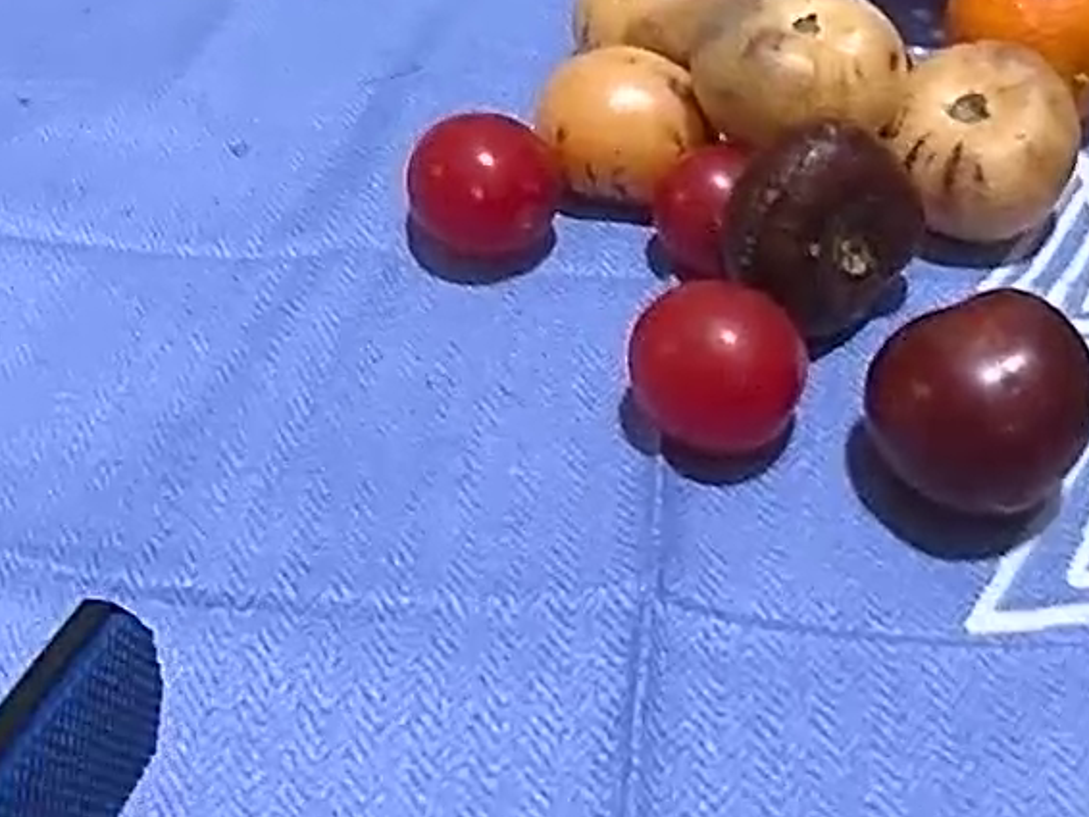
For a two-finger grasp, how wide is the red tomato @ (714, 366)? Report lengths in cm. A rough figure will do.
Roughly 3 centimeters.

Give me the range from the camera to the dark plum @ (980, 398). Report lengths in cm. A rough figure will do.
I'd say 18 centimeters.

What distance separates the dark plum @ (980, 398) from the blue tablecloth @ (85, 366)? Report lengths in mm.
~172 millimeters

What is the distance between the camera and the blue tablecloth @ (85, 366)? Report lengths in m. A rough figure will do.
About 0.22 meters.

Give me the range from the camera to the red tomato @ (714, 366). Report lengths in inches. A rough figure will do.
Somewhere near 8 inches.

